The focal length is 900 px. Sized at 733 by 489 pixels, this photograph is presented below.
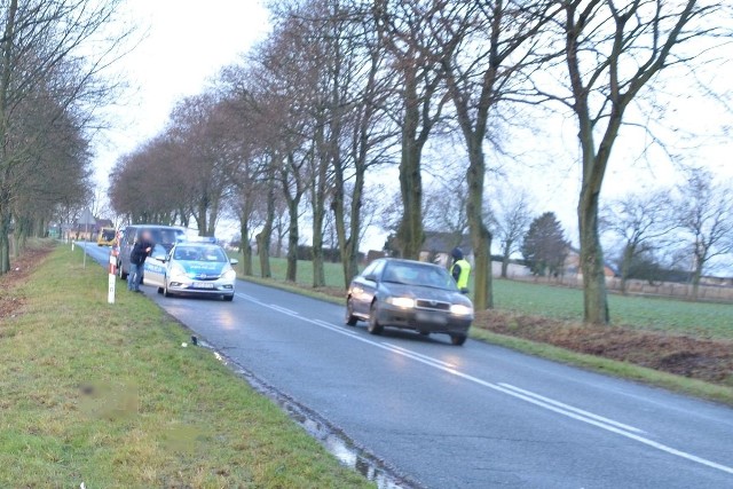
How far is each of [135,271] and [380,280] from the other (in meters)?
9.32

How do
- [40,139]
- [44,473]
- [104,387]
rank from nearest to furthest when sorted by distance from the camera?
[44,473] → [104,387] → [40,139]

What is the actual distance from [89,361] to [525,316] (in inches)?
604

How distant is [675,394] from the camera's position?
1306 centimetres

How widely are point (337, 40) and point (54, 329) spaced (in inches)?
325

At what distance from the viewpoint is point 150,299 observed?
22812mm

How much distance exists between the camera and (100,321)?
1504 centimetres

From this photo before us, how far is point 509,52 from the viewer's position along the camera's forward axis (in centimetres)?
1639

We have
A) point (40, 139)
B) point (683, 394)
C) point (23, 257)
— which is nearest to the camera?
point (683, 394)

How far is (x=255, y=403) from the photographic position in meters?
8.82

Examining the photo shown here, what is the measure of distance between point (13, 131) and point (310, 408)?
76.5 feet

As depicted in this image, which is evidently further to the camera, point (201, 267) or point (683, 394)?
point (201, 267)

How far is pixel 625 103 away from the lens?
19531 mm

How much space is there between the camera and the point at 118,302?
64.1 feet

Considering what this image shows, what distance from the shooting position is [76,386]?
8.89 meters

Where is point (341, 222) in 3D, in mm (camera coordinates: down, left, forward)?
(-974, 1102, 40188)

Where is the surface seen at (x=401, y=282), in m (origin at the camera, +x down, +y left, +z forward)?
(0.77, -0.71, 18.28)

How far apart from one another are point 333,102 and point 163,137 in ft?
124

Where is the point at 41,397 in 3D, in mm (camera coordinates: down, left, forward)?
(1407, 2978, 8234)

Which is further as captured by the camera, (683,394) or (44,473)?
(683,394)

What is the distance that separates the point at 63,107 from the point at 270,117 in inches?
311

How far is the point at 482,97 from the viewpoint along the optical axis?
18250mm

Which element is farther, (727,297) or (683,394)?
(727,297)
